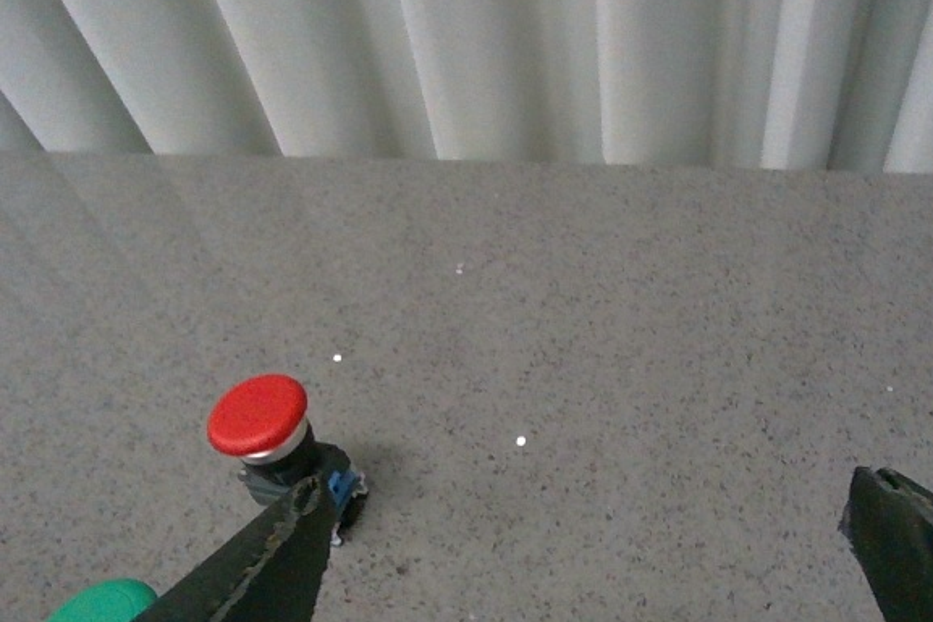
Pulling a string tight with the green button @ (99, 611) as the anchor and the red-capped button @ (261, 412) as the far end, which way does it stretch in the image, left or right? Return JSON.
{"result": "right"}
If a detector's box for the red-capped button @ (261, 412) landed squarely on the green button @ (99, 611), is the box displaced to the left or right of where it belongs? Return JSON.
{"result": "left"}
